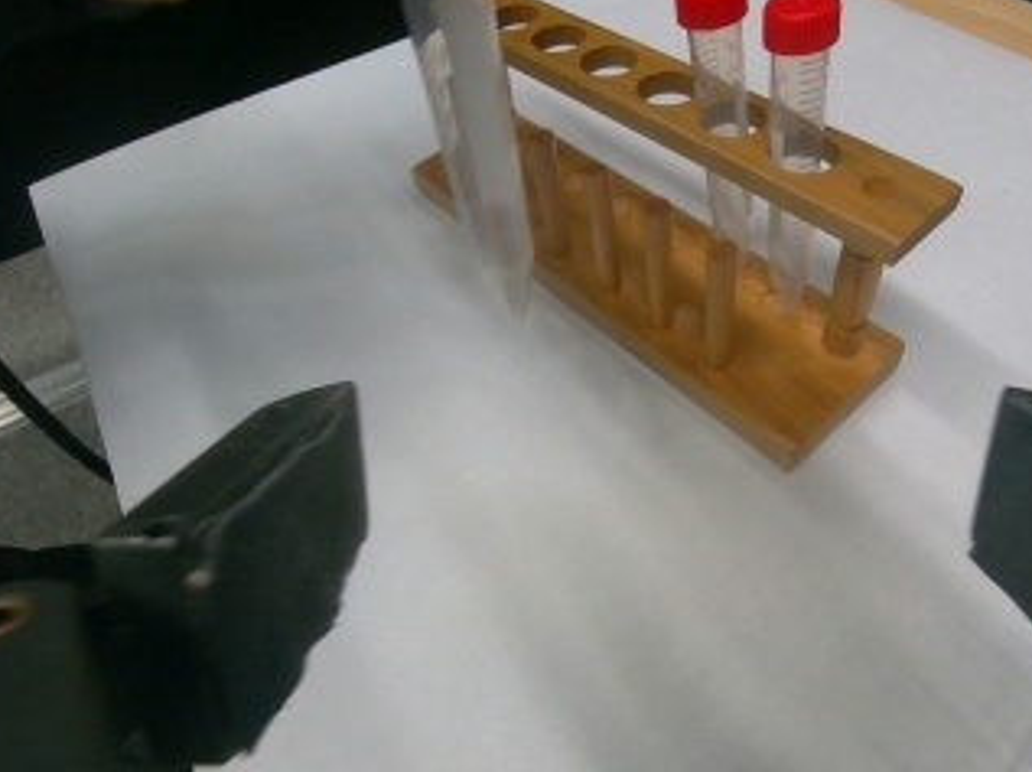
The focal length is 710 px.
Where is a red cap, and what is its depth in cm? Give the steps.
Position in the image: (802, 27)
Edge pixels: (763, 22), (838, 22)
Apparent size = 838 - 763 = 75 px
Actual size: about 2.0 cm
Distance from the camera = focal length * actual size / apparent size = 710 * 2.0 / 75 = 18.9 cm
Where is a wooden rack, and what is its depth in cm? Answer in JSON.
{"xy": [779, 372], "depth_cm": 25.9}
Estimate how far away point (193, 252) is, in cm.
35.5
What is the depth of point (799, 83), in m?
0.201
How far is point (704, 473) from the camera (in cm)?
25.4
